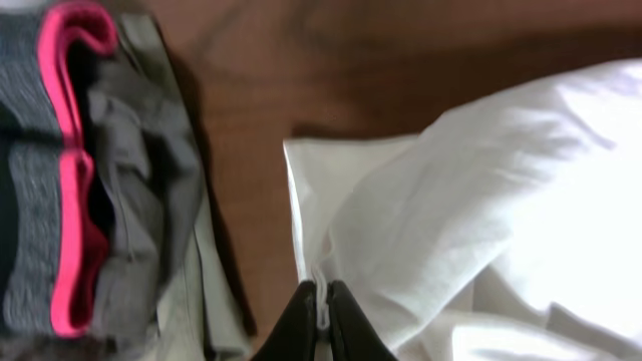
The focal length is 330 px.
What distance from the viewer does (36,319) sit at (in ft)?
0.609

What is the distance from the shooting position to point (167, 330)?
0.785 feet

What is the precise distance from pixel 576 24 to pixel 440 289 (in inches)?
6.67

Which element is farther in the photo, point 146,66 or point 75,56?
point 146,66

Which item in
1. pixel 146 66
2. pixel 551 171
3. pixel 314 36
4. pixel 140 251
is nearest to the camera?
pixel 551 171

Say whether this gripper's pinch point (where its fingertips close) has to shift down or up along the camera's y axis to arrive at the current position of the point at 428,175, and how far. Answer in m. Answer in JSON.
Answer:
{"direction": "up", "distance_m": 0.037}

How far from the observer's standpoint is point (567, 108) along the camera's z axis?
174mm

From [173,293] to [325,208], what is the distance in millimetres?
130

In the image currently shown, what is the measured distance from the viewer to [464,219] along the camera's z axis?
0.177 metres

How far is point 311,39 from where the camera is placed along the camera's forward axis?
22.7 cm

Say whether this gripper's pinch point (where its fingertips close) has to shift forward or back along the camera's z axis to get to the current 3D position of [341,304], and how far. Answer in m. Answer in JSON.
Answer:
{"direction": "back", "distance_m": 0.019}

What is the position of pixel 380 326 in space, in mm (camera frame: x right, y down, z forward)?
(30, 77, 171)

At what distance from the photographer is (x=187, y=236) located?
0.758ft

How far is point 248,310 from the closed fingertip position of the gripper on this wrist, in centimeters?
18.6

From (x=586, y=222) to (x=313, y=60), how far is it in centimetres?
19.1

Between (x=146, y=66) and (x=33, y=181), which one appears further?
(x=146, y=66)

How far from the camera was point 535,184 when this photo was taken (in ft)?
0.578

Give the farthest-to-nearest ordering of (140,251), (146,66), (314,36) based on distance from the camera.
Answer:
1. (146,66)
2. (314,36)
3. (140,251)

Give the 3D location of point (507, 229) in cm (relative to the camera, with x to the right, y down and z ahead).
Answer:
(9.9, 2.6, 17.5)

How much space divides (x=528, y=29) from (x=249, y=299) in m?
0.265

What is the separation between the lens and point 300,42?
0.230m

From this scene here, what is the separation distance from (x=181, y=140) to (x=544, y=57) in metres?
0.239

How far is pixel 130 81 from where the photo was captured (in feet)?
0.696

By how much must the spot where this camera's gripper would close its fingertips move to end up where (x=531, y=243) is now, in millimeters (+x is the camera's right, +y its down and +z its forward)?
(115, 0, 82)

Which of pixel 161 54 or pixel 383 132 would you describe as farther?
pixel 161 54

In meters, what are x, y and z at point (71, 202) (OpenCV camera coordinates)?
(-0.143, 0.012, 0.184)

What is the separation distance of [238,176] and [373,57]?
13.2 centimetres
